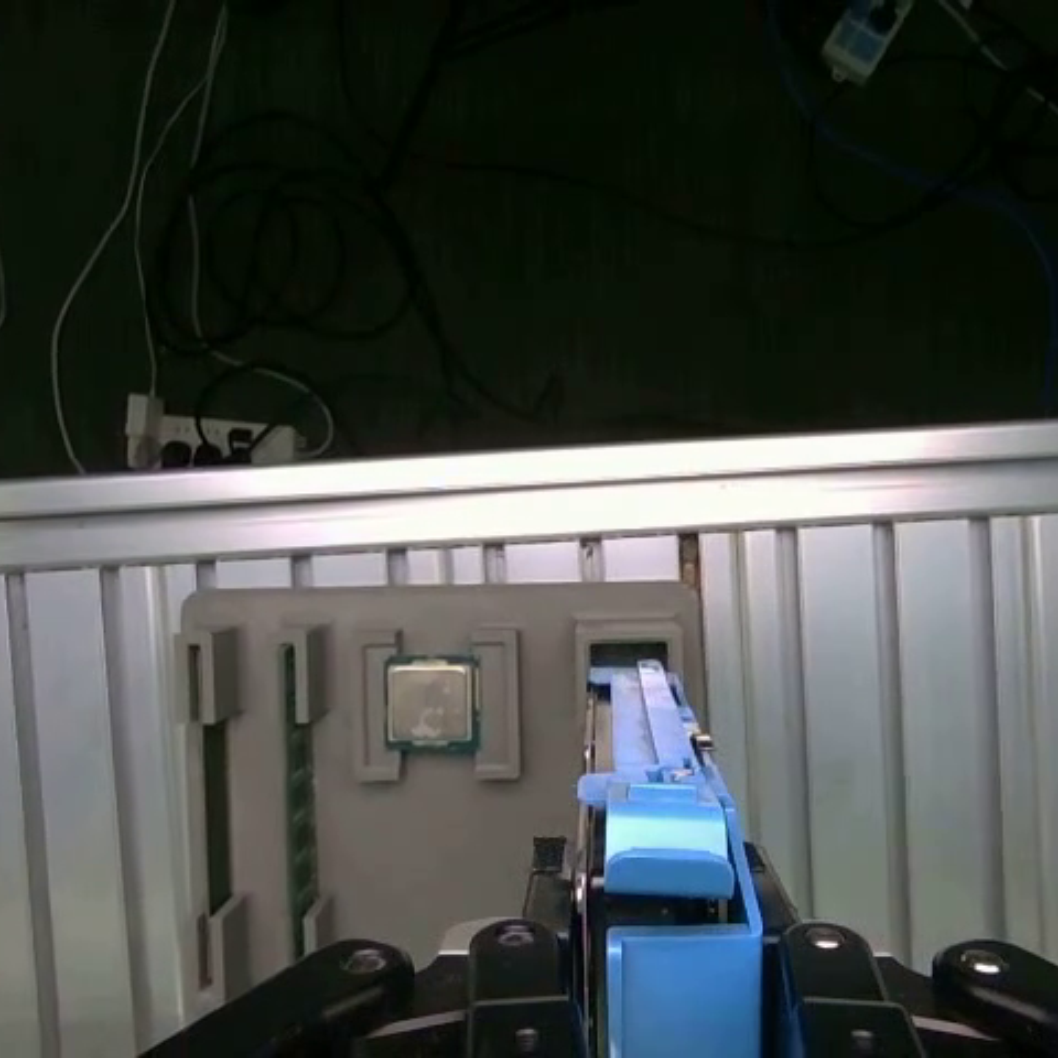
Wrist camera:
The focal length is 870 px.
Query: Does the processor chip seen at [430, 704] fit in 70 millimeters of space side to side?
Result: Yes.
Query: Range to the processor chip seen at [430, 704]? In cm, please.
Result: Approximately 33.9 centimeters.
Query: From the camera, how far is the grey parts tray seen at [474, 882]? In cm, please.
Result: Approximately 35.3 centimeters.
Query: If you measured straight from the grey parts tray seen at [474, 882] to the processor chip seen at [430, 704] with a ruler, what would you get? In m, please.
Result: Approximately 0.078 meters.
